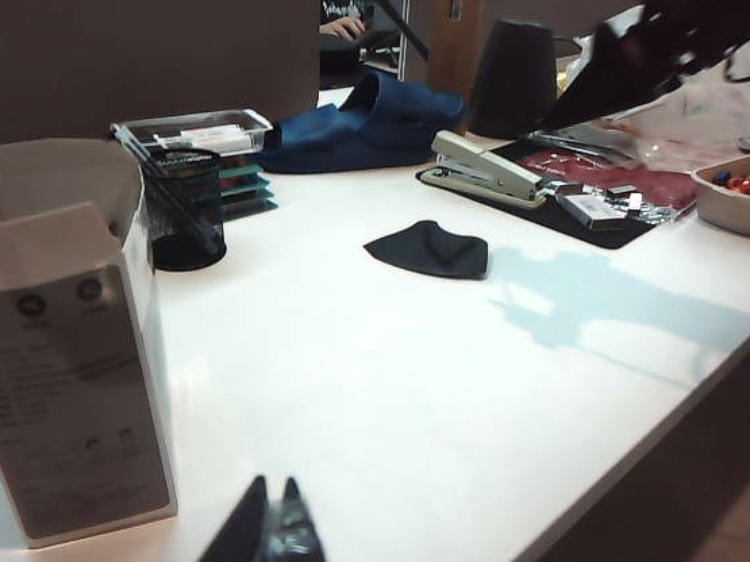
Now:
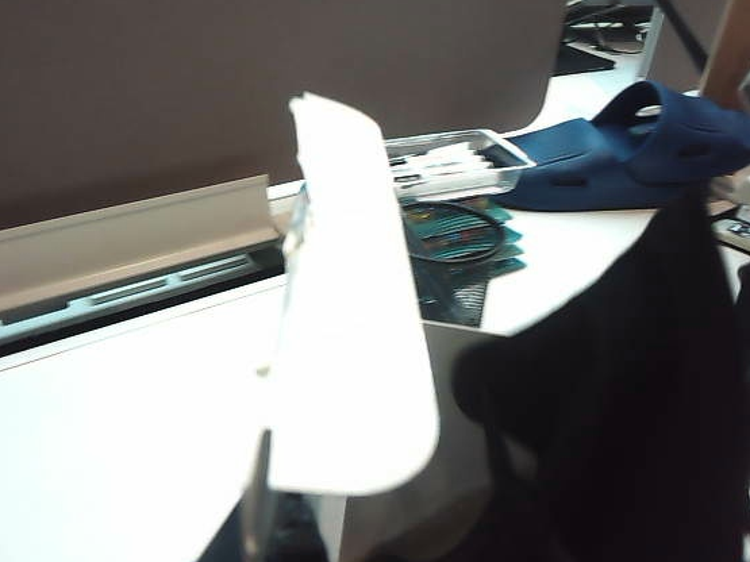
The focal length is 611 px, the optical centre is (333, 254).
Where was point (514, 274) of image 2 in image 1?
[266, 212]
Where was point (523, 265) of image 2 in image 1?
[274, 206]
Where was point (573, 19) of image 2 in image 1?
[371, 44]
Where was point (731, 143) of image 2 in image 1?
[438, 114]
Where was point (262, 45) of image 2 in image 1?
[50, 44]
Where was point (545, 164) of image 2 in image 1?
[299, 136]
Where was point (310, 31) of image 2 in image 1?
[92, 34]
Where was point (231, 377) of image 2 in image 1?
hidden
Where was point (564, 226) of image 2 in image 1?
[316, 182]
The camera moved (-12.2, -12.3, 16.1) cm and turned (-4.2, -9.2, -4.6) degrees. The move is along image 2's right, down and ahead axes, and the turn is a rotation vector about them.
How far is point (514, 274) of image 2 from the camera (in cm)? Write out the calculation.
Match in image 1: (266, 212)
Lens distortion: small
With the camera's turn undone = (266, 212) rotated by (4.2, 9.2, 4.6) degrees = (370, 166)
Parallax in x = 370 - 514 = -144 px
Pixels from centre = 370 - 333 = 37 px
Depth = (focal length * move right - pixels from centre * move ahead) / parallax = (611 * (-12.2) - 37 * 16.1) / (-144) = (-7454.2 - 595.7) / (-144) = -8049.9 / (-144) = 55.9 cm
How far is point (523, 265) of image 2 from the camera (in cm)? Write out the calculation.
Match in image 1: (274, 206)
Lens distortion: small
With the camera's turn undone = (274, 206) rotated by (4.2, 9.2, 4.6) degrees = (378, 160)
Parallax in x = 378 - 523 = -145 px
Pixels from centre = 378 - 333 = 45 px
Depth = (focal length * move right - pixels from centre * move ahead) / parallax = (611 * (-12.2) - 45 * 16.1) / (-145) = (-7454.2 - 724.5) / (-145) = -8178.7 / (-145) = 56.4 cm
